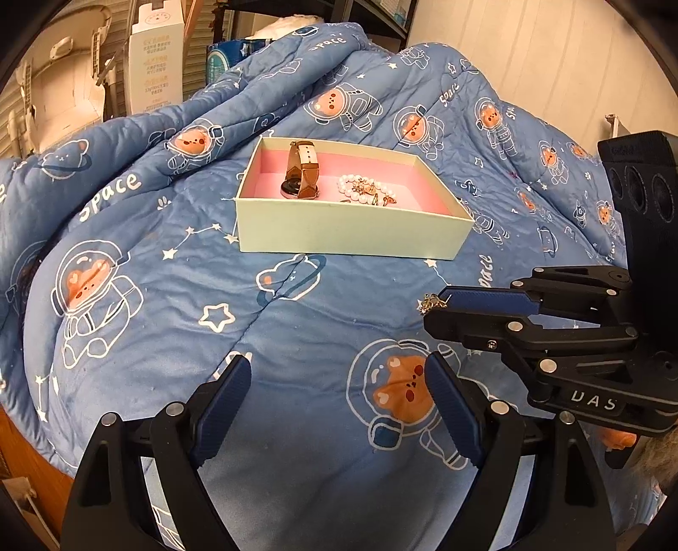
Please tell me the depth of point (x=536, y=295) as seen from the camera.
4.5 inches
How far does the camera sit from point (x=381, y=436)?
4.7 inches
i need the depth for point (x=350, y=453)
4.4 inches
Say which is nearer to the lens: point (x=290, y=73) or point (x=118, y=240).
point (x=118, y=240)
